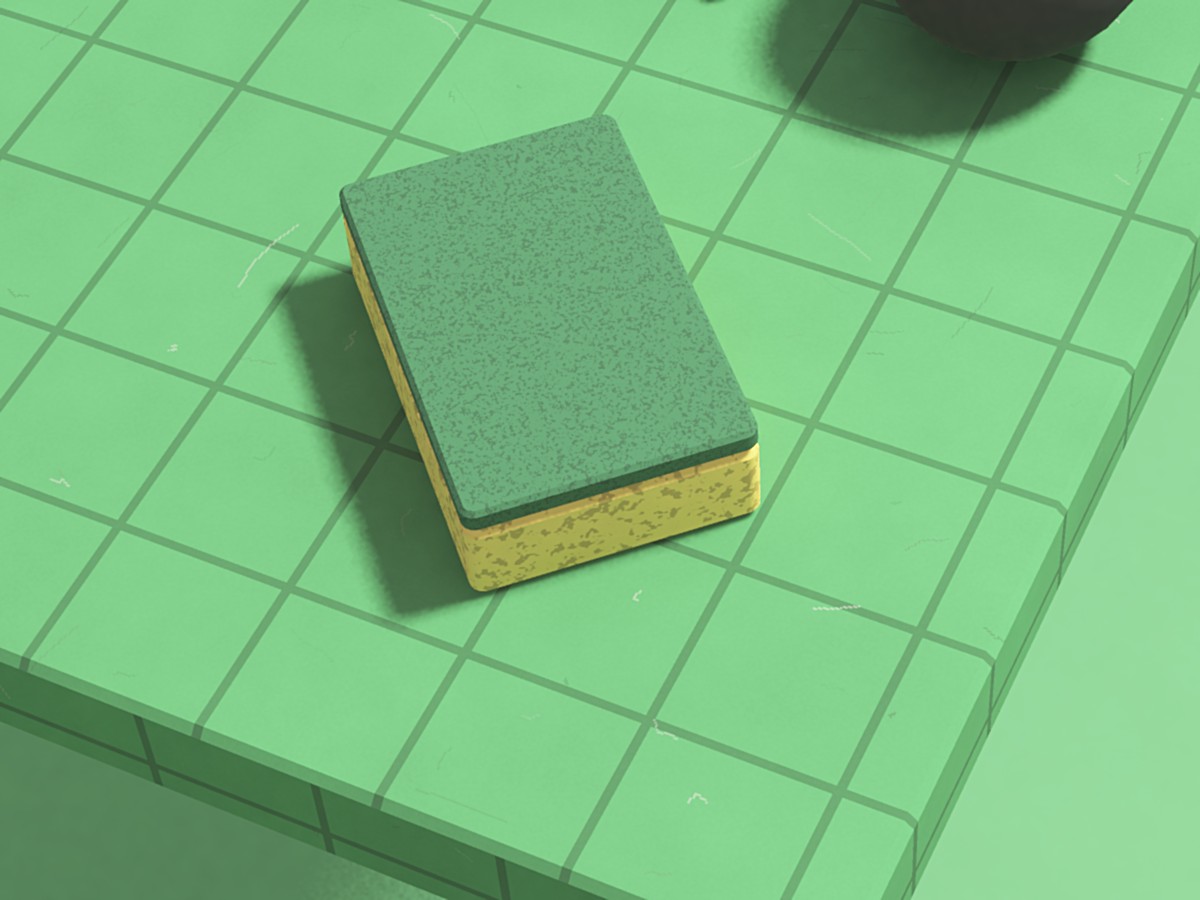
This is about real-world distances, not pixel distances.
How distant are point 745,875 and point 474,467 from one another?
98 millimetres

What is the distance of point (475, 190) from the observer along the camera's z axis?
66.5 centimetres

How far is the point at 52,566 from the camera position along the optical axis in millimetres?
644

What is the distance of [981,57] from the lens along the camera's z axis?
705 millimetres

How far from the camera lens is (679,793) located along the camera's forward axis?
601 mm

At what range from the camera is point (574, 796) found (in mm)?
602

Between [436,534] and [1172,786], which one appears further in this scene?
[1172,786]

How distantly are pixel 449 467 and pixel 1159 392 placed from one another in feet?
4.12

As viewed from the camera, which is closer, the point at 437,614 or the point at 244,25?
the point at 437,614

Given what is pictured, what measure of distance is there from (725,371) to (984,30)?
0.11 metres

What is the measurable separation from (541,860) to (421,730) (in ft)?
0.13

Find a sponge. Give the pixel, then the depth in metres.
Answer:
(550,352), 0.636 metres

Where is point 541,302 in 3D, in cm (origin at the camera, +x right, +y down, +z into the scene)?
(-1.2, -3.1, 64.4)

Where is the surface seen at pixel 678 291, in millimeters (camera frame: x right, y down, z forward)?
(16, -33, 644)

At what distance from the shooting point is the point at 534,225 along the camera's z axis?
65.8cm

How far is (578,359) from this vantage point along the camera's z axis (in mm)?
634

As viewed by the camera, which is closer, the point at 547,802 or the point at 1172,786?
the point at 547,802

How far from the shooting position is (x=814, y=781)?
1.971 feet
